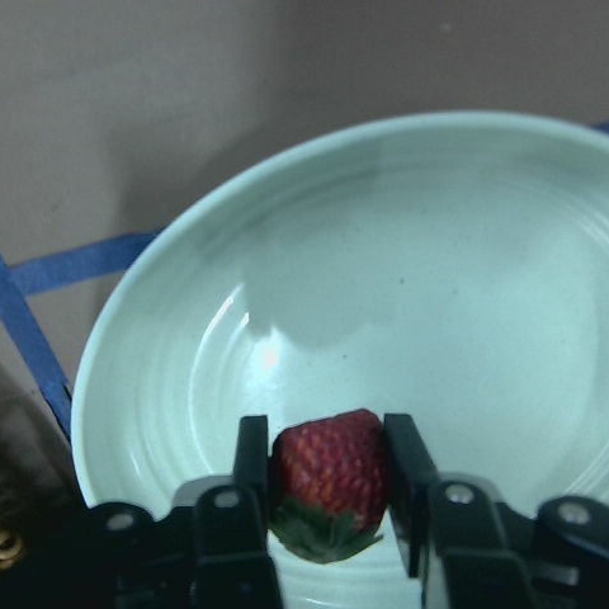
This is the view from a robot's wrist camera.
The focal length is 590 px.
Someone facing the camera is told to glance toward the plate at [466, 272]. With 12 o'clock straight ahead, should they glance nearer 9 o'clock or 3 o'clock?
A) 3 o'clock
B) 9 o'clock

B

If x were measured leftward from the right edge, which of the plate at [466, 272] and the image centre would have the higher x, the centre or the object?
A) the object
B) the centre

B

